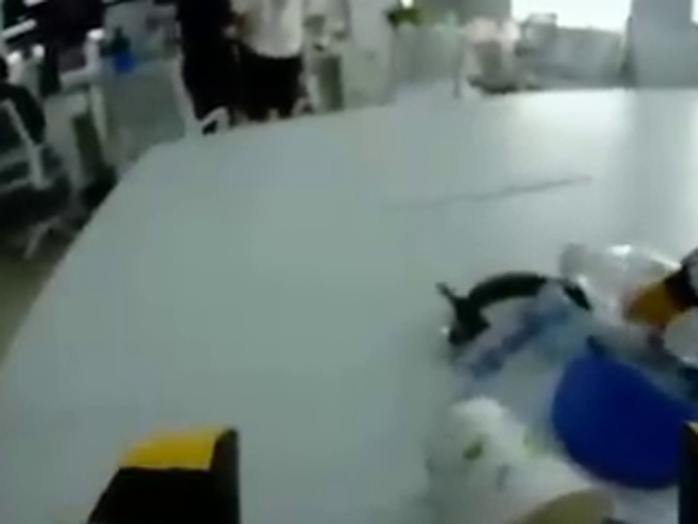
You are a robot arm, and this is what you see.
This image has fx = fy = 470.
Input: How far from the white paper cup at (503, 503) is the table at (280, 225)?
A. 25.0 centimeters
B. 14.2 centimeters
C. 43.8 centimeters
D. 8.1 centimeters
Output: C. 43.8 centimeters
Input: I'd like to know the distance between point (553, 478) and point (260, 470).
A. 10.8 centimeters
B. 6.9 centimeters
C. 27.2 centimeters
D. 17.2 centimeters
Output: D. 17.2 centimeters
Input: From where this photo was taken, how far away is the white paper cup at (503, 503)?
A. 7.5 centimeters
B. 15.5 centimeters
C. 32.0 centimeters
Output: B. 15.5 centimeters
